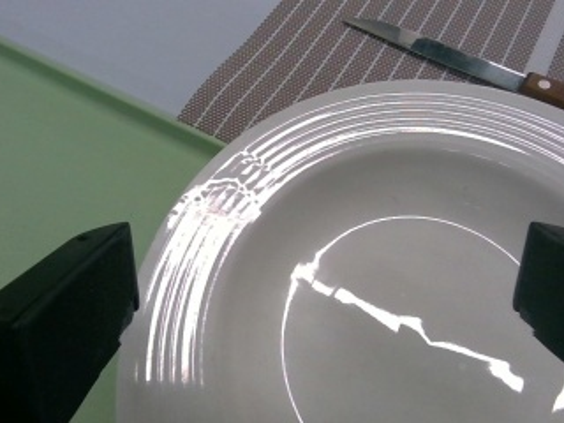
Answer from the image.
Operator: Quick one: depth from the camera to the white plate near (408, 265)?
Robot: That's 158mm.
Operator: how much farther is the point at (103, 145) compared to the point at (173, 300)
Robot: Just about 68mm.
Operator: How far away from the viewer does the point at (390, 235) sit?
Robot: 164mm.
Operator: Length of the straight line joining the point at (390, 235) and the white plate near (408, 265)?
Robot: Looks like 15mm.
